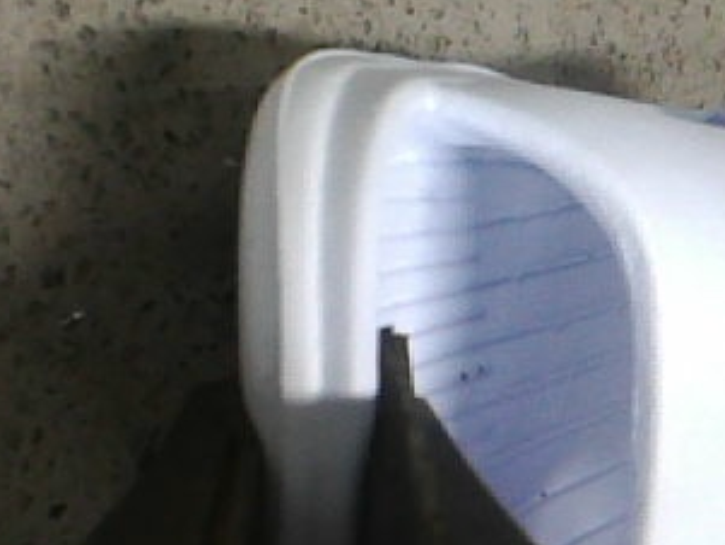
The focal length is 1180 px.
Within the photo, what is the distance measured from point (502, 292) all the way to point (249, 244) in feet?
0.179

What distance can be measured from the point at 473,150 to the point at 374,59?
0.019 m

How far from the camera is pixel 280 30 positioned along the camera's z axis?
0.162 meters

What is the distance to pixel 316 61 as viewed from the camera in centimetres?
14.3

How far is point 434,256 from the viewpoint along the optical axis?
0.165 meters

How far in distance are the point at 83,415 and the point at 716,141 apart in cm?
9.4

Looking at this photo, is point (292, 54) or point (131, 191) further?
point (292, 54)

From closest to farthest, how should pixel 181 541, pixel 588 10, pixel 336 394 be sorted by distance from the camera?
pixel 181 541 < pixel 336 394 < pixel 588 10

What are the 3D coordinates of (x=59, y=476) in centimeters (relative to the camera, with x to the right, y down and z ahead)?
(-3.5, 2.3, 13.6)

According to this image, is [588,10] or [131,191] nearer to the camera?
[131,191]

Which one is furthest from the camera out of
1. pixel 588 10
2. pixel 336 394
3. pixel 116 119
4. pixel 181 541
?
pixel 588 10

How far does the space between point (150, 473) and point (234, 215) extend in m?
0.059

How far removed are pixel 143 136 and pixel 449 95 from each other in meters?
0.038

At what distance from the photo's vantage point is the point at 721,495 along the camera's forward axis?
0.157 m

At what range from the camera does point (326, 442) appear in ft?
0.393

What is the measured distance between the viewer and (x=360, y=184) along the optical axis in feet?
0.421

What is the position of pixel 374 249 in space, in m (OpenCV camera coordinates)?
(0.001, -0.002, 0.128)

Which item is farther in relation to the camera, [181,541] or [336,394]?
[336,394]

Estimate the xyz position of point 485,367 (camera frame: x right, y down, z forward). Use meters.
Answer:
(0.018, 0.014, 0.173)

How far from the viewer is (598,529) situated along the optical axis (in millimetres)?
176

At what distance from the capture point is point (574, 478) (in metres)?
0.178

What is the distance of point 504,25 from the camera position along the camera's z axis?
0.665 ft
